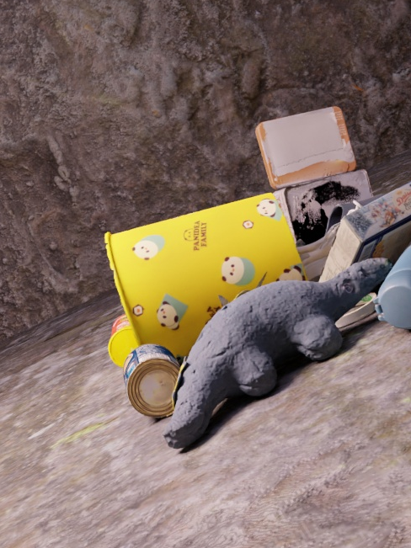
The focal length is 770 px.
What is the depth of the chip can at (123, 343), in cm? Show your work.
Opposite edges: (122, 314), (122, 366)
Actual size across the view ≈ 9.4 cm
Size in pixels = 366 − 314 = 52 px
Depth = focal length × actual size / size in pixels = 770 × 9.4 / 52 = 139.2 cm
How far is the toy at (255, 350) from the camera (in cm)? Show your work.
Opposite edges: (174, 401), (392, 265)
Actual size across the view ≈ 29.6 cm
Size in pixels = √((392 − 174)² + (401 − 265)²) = 257 px
Depth = focal length × actual size / size in pixels = 770 × 29.6 / 257 = 88.7 cm
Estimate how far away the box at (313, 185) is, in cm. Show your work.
Opposite edges: (274, 118), (321, 237)
Actual size across the view ≈ 24.3 cm
Size in pixels = √((321 − 274)² + (237 − 118)²) = 128 px
Depth = focal length × actual size / size in pixels = 770 × 24.3 / 128 = 146.2 cm
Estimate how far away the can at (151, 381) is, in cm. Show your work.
Opposite edges: (152, 344), (152, 417)
Actual size across the view ≈ 9.3 cm
Size in pixels = 417 − 344 = 73 px
Depth = focal length × actual size / size in pixels = 770 × 9.3 / 73 = 98.1 cm
